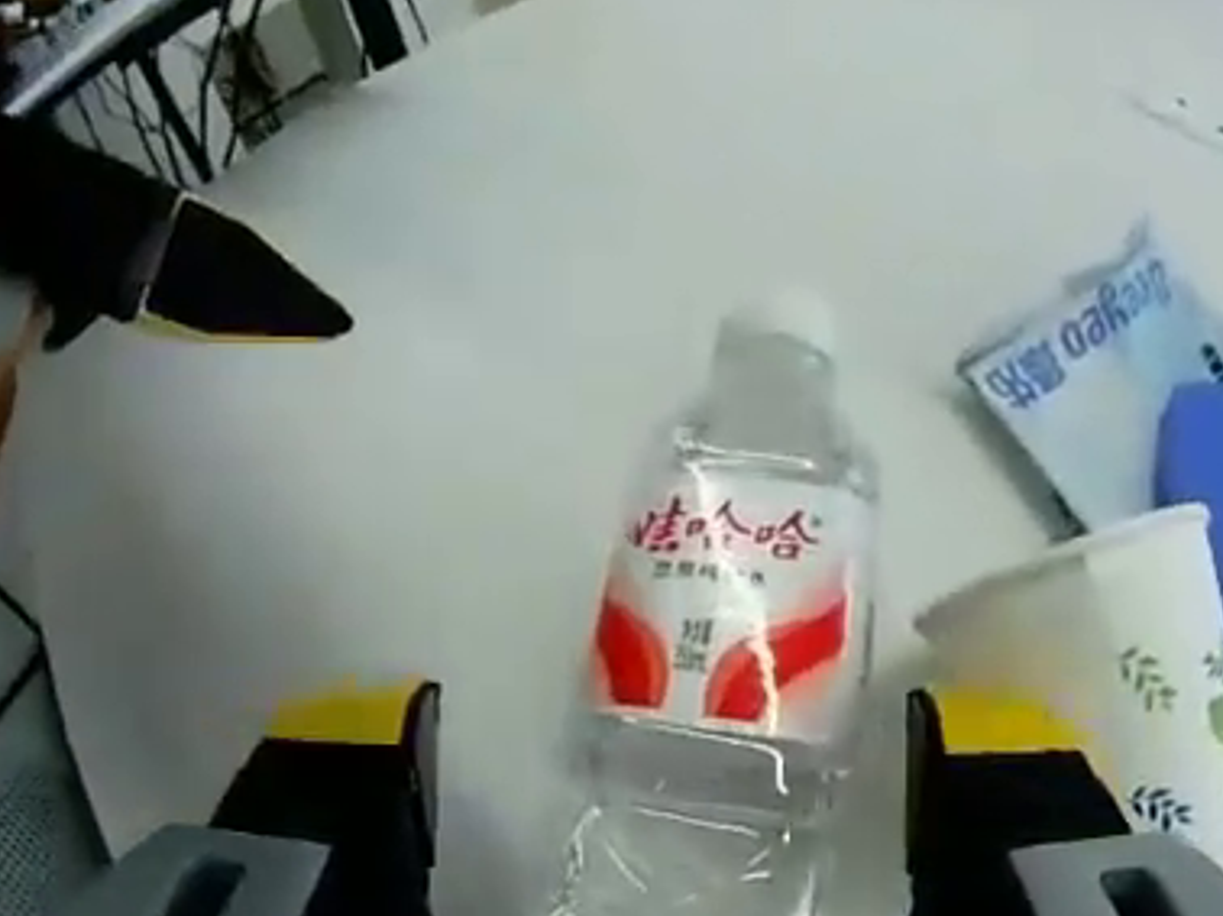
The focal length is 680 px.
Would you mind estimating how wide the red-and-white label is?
~4.9 centimeters
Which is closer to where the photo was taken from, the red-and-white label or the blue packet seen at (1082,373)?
The red-and-white label
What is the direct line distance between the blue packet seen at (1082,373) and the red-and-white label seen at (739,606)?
~14.5 centimeters
